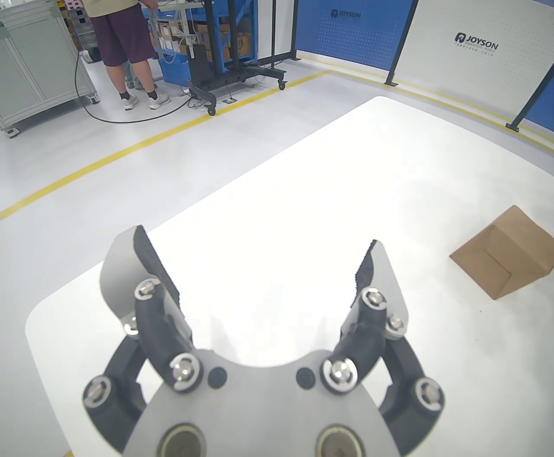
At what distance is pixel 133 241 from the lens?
0.285 ft

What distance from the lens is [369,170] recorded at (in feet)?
1.381

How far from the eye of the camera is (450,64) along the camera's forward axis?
2.015m

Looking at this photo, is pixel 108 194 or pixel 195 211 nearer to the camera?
pixel 195 211

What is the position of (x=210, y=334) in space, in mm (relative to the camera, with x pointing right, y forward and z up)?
(-59, 224, -112)

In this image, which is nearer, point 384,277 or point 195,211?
point 384,277

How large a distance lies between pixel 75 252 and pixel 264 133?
4.926 feet

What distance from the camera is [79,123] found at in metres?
1.849

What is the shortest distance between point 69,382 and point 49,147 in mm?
2304

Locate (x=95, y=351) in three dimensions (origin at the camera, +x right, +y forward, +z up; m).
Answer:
(-0.182, 0.210, -0.128)

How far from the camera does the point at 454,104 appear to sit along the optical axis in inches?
85.40

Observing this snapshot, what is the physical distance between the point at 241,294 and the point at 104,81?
12.529 feet

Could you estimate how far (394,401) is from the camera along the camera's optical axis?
0.221 feet

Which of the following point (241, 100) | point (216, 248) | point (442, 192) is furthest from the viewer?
point (241, 100)

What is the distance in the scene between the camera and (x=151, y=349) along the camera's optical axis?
67 mm

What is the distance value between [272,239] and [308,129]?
172.4 cm

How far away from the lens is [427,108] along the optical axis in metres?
2.095
